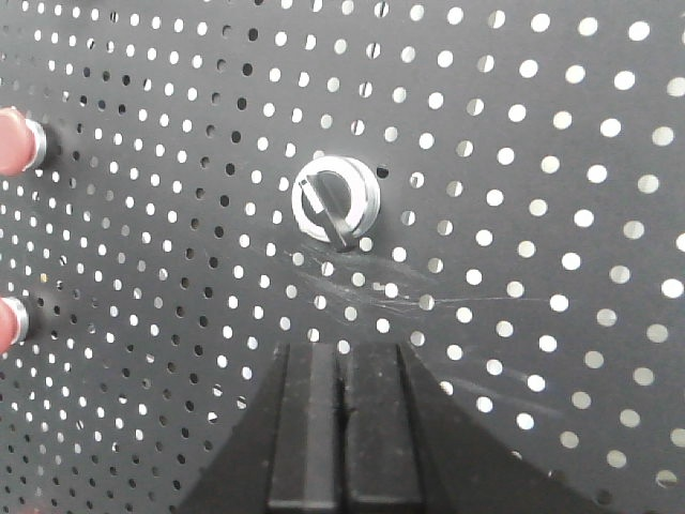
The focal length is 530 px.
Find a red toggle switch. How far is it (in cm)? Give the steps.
Location: (23, 136)
Endpoints: (23, 115), (23, 171)
Span in the image = 171 − 115 = 56 px
Physical span ≈ 3.3 cm
Distance from the camera = focal length × physical span / span in the image = 530 × 3.3 / 56 = 31.2 cm
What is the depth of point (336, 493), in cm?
7.1
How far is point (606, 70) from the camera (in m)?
0.198
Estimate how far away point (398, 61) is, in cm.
23.1
